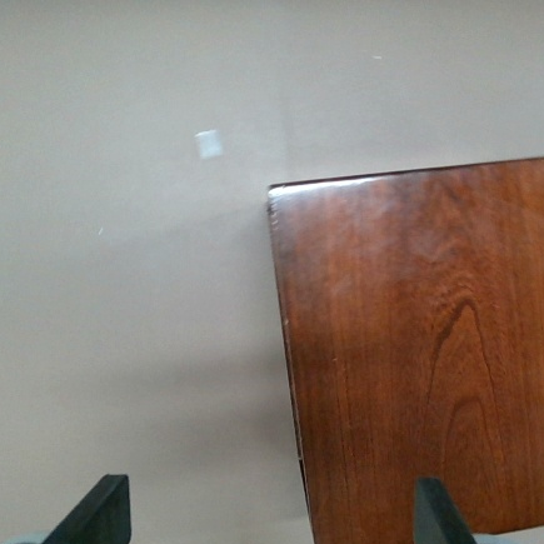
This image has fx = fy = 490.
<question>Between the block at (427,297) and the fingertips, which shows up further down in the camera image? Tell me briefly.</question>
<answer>In the camera image, the fingertips appear further down.</answer>
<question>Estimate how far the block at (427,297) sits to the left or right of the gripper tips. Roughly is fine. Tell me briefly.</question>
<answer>About 0.12 m to the right, I think.</answer>
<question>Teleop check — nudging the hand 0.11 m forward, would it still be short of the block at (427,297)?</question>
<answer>Yes</answer>
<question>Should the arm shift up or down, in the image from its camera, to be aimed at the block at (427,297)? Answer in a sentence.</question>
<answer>The answer is up.</answer>
